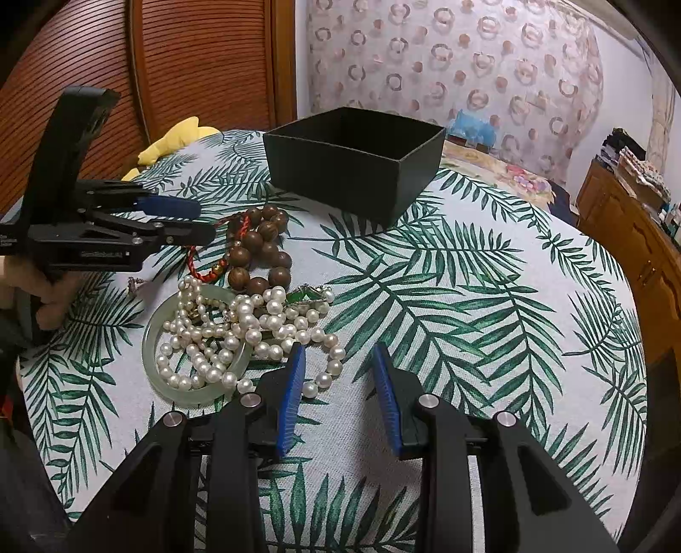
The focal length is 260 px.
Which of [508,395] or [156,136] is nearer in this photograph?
[508,395]

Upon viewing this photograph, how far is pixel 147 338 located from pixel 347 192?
0.570ft

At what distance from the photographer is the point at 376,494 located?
8.6 cm

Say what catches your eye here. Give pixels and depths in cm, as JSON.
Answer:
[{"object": "leaf-print cloth", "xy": [468, 276], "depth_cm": 16.3}]

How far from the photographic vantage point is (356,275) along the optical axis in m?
0.164

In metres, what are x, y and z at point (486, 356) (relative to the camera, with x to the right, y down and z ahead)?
(0.082, 0.038, 0.126)

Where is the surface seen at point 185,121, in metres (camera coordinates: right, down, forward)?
(-0.450, -0.485, 0.552)

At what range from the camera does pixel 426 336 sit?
0.445 feet

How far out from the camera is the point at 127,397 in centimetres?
10.6

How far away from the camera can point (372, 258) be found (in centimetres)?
17.3

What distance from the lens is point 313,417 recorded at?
0.109m

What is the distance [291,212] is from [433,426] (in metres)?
0.188

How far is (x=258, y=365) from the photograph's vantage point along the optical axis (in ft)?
0.412

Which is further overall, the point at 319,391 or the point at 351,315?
the point at 351,315

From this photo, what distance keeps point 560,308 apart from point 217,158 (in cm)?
42.0

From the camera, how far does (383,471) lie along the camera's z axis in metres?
0.092

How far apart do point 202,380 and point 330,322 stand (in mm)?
76

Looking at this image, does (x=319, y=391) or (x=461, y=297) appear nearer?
(x=319, y=391)
